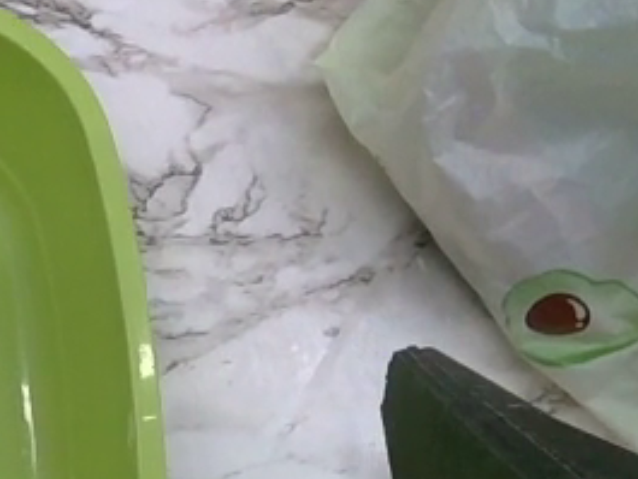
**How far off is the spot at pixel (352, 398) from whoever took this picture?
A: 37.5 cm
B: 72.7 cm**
A

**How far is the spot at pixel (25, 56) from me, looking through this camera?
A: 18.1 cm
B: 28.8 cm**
B

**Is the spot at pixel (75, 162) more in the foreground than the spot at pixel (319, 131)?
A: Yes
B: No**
A

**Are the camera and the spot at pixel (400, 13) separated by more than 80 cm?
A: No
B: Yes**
A

